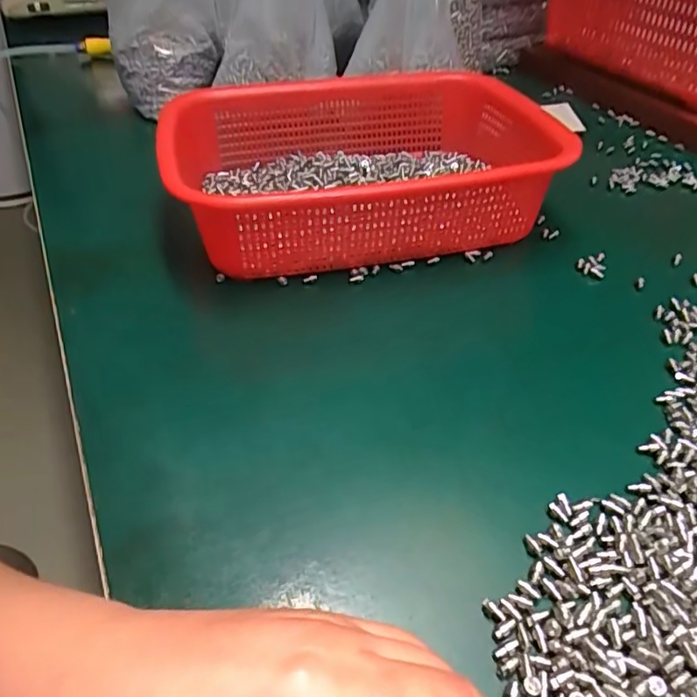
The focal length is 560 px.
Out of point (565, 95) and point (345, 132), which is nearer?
point (345, 132)

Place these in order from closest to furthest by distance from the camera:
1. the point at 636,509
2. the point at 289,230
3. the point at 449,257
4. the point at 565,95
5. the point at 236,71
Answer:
1. the point at 636,509
2. the point at 289,230
3. the point at 449,257
4. the point at 236,71
5. the point at 565,95

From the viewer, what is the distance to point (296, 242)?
0.370 meters

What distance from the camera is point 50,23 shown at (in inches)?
39.65

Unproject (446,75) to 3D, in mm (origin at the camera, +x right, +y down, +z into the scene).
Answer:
(88, -247, 509)

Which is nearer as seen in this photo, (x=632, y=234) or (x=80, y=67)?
(x=632, y=234)

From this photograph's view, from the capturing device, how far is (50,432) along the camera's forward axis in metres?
1.960

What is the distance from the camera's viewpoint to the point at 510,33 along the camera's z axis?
2.331ft

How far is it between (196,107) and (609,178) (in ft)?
1.192

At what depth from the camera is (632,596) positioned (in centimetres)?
22.5

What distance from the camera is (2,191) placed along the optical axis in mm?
2170

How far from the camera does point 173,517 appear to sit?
0.840 ft

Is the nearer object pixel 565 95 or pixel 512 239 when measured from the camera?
pixel 512 239

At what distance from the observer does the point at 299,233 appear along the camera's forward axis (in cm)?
36.3

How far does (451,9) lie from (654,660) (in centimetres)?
60.9

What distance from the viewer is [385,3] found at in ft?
1.698

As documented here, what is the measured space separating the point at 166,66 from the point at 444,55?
0.984 ft

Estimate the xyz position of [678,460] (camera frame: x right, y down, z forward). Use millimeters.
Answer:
(161, 55, 275)

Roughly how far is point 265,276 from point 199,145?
0.157 meters

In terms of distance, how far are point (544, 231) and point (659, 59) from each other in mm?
307

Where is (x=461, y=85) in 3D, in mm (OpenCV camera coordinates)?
(102, -238, 507)

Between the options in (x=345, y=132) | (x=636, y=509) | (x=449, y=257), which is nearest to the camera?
(x=636, y=509)

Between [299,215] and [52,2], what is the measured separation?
109.0cm
